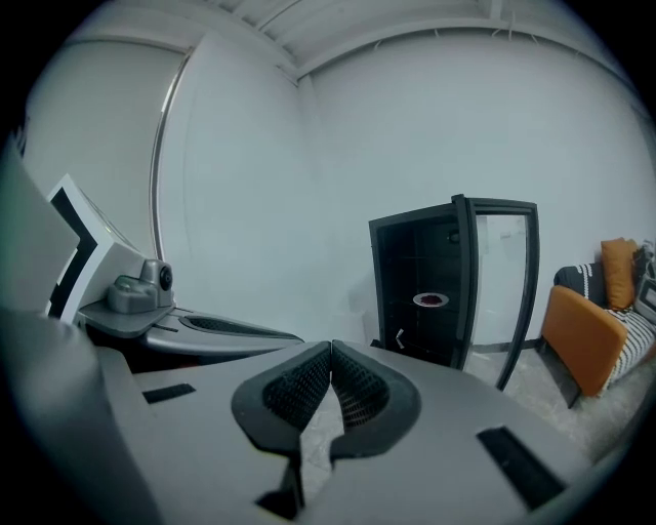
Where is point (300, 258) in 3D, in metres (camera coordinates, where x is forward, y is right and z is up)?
(1.123, -0.217, 0.031)

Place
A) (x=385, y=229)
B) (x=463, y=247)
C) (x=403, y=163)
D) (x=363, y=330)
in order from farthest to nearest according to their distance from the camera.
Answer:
(x=363, y=330) → (x=403, y=163) → (x=385, y=229) → (x=463, y=247)

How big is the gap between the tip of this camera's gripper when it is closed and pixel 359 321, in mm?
1253

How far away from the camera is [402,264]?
754 millimetres

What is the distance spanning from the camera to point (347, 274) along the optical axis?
4.252 ft

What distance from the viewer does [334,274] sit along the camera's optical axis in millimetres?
1320

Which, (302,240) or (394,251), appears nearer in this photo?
(394,251)

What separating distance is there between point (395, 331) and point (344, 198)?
1.011m

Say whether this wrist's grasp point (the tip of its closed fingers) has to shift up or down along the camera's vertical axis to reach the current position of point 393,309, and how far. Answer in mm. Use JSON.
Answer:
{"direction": "down", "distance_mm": 181}

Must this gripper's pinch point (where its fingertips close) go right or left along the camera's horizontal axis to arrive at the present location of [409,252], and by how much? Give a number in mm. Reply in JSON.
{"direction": "right", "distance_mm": 435}

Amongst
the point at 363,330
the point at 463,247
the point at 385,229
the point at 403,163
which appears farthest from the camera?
the point at 363,330

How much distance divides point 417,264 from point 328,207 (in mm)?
839

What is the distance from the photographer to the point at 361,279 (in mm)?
1241

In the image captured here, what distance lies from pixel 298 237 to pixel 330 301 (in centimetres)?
59.9

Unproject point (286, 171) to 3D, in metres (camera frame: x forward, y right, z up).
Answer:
(1.049, -0.331, 0.690)

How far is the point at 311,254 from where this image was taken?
3.888 ft

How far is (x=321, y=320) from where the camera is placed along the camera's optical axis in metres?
1.227

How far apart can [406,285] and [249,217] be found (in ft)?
3.259

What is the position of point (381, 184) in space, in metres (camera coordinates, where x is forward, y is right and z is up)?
(1.014, 0.369, 0.568)

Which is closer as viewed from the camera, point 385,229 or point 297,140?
point 385,229

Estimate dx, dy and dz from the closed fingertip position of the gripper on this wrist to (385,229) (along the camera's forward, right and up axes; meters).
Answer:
(0.561, 0.257, 0.206)

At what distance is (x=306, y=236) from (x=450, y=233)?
3.061 feet

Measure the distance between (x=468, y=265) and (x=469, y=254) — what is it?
0.091 ft

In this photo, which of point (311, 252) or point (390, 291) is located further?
point (311, 252)

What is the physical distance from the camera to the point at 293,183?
3.585ft

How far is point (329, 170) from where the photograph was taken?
1208 mm

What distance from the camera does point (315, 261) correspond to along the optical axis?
1206mm
